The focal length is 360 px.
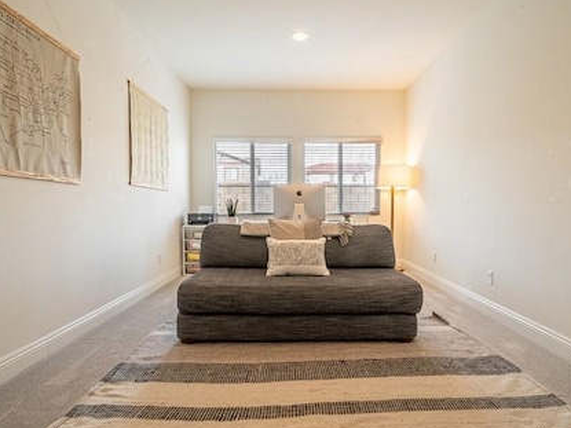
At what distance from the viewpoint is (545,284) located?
2.27m

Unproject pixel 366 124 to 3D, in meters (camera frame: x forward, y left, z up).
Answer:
(5.30, -1.23, 1.34)

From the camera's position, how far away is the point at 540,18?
2316 mm

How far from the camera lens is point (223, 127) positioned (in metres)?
5.33

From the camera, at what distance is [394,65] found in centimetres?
432

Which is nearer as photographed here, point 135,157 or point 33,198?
point 33,198

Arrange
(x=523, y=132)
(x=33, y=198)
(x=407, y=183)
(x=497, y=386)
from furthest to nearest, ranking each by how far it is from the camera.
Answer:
1. (x=407, y=183)
2. (x=523, y=132)
3. (x=33, y=198)
4. (x=497, y=386)

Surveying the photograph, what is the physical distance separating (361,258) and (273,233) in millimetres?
750

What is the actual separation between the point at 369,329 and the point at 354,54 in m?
3.07

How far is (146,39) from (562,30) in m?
3.52

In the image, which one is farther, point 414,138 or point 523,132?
point 414,138

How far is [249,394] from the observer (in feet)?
5.68

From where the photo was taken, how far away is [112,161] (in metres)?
3.01

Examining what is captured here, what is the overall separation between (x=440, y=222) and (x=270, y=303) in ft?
8.29

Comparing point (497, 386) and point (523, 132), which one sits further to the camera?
point (523, 132)

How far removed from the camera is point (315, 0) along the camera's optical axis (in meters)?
2.90

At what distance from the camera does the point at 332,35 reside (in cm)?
351

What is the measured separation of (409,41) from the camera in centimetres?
368

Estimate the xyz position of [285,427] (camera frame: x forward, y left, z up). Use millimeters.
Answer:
(1478, -2, -884)

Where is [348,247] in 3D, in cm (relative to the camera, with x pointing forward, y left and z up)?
(292, -52, -27)

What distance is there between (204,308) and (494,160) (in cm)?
253

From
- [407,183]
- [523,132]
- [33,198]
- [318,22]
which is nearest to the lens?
[33,198]

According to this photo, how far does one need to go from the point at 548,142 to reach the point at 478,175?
0.89m
